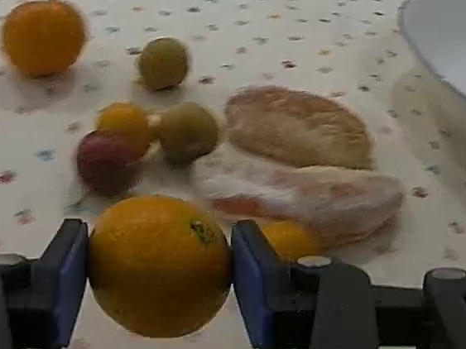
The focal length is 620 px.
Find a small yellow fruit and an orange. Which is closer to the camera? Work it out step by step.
Small yellow fruit: at (126, 120), depth ≈ 25.2 cm
Orange: at (158, 258), depth ≈ 13.4 cm
Depths: 13.4 < 25.2
Closer: orange
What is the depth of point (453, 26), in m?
0.373
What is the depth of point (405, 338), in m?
0.094
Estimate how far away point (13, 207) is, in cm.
23.0
